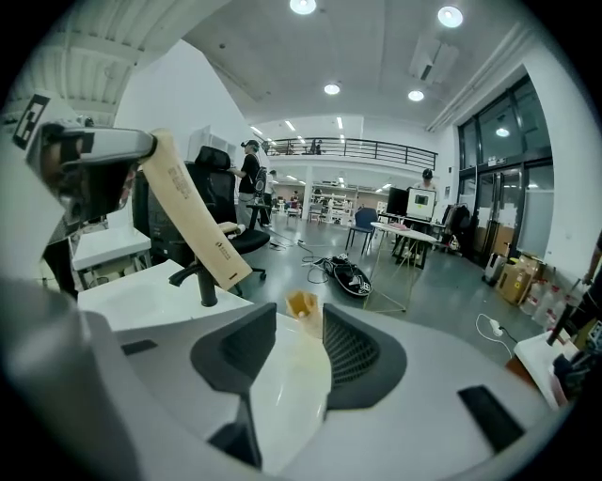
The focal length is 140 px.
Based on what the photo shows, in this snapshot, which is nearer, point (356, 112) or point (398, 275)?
point (398, 275)

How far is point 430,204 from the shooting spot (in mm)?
1662

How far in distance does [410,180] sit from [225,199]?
6.22 m

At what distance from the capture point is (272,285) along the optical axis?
1261 millimetres

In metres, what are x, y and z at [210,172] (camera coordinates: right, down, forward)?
(-0.809, -0.564, 1.072)

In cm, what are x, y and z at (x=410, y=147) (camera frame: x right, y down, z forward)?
(423.8, -344.8, 413.8)

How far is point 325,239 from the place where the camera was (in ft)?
10.21

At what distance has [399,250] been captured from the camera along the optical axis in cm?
246.3

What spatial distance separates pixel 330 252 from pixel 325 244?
0.38 metres

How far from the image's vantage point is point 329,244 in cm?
269.4

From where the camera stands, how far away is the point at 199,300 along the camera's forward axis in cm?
34.1

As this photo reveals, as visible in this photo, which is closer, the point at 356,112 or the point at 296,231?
the point at 296,231

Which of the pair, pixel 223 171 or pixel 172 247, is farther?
pixel 223 171

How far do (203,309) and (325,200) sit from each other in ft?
18.64

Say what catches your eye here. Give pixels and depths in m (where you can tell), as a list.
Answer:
- long beige toothbrush box (193, 211): 0.130 m
- small amber cup (303, 303)
- black faucet (205, 283): 0.315 m
- desk (420, 236): 0.817 m

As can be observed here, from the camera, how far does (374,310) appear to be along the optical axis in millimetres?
1005

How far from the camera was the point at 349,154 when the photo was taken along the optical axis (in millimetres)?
5207

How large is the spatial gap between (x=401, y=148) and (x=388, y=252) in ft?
15.26
